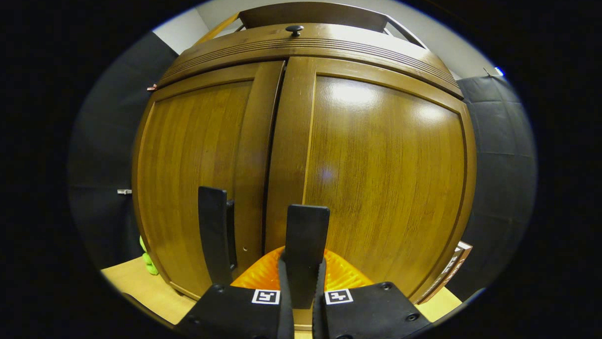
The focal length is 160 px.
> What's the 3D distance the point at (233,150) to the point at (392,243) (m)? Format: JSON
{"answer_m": 0.208}
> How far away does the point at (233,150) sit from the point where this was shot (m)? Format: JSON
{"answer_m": 0.157}
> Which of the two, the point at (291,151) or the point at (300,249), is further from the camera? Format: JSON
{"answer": "point at (291,151)"}
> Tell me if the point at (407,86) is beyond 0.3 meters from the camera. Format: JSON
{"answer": false}
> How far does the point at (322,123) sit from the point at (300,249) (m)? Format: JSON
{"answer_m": 0.128}
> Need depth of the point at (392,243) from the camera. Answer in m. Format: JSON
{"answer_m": 0.139}
